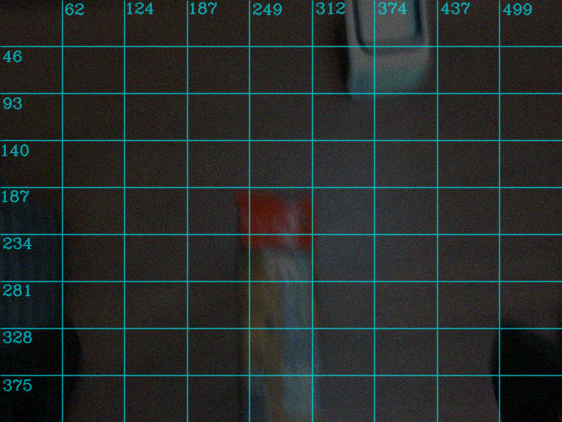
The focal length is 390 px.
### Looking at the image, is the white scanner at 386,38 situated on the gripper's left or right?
right

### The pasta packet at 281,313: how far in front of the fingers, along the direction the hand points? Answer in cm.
It's 24.2cm.

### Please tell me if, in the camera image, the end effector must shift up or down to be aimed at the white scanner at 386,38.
Up in the wrist-cam view.

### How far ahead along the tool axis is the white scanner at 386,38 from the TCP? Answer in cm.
Something like 39.6cm.

